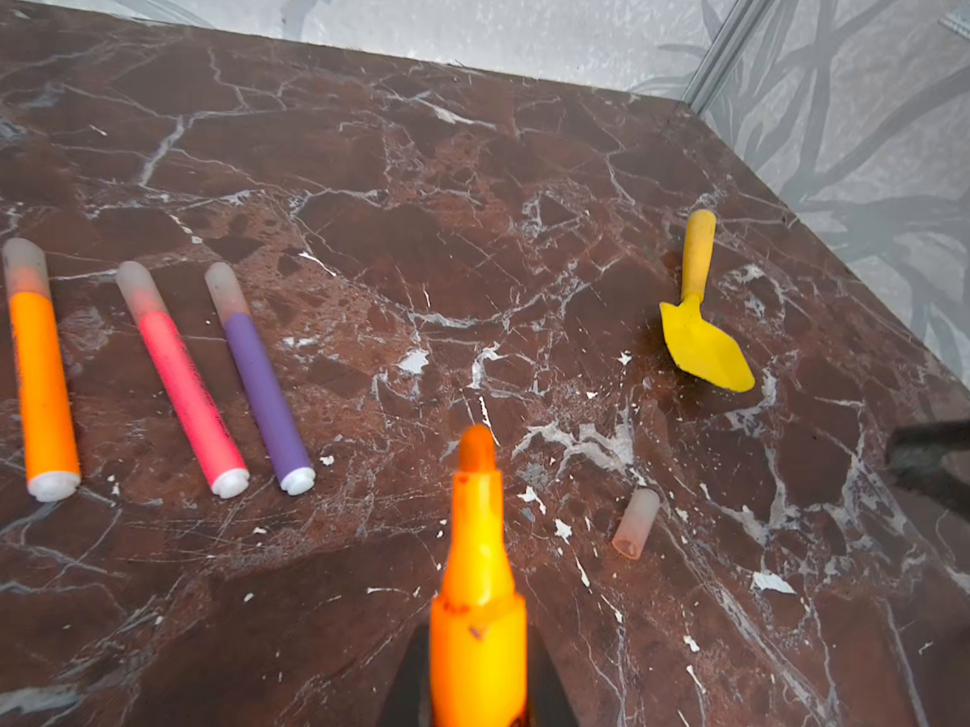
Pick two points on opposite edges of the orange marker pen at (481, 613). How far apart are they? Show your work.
Actual size ≈ 1.4 cm
Edge pixels: (431, 613), (525, 613)
Size in the image = 525 − 431 = 94 px
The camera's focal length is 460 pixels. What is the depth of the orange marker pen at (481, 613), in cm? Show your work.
Distance = focal length × actual size ÷ size in the image = 460 × 1.4 ÷ 94 = 6.9 cm
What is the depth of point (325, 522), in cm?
21.2
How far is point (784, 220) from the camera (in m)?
0.561
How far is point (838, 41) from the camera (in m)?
0.581
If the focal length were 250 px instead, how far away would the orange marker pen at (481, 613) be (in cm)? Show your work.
Distance = focal length × actual size ÷ size in the image = 250 × 1.4 ÷ 94 = 3.7 cm
